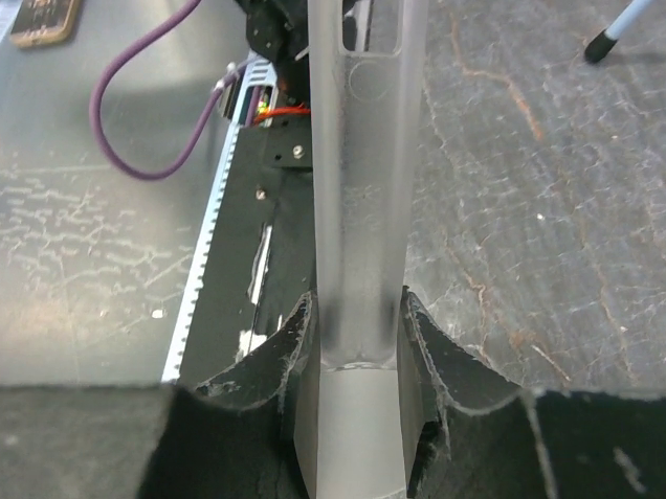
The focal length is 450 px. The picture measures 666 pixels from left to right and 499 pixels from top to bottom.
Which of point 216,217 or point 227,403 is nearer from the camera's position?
point 227,403

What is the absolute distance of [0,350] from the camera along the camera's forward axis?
1.327 ft

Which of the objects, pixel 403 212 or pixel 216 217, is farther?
pixel 216 217

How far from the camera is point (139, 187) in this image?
1.489 ft

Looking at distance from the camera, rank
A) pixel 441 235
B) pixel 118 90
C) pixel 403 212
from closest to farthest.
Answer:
pixel 403 212
pixel 441 235
pixel 118 90

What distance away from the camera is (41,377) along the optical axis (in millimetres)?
386

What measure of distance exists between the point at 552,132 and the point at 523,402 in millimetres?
422

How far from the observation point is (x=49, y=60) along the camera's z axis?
57.1 cm

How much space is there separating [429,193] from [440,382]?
13.06 inches

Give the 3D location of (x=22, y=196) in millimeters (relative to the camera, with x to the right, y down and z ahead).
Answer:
(-312, -54, 479)

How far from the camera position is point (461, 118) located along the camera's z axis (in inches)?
16.47

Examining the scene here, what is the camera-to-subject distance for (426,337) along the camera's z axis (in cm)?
9.9

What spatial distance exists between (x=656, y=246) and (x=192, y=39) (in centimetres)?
52.5

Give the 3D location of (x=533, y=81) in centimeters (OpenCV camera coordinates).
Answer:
(19.3, -16.2, 42.1)

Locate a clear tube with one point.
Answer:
(360, 186)

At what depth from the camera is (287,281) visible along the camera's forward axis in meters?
0.38

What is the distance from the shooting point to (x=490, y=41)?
0.45 meters

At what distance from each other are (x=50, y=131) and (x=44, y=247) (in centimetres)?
14.9
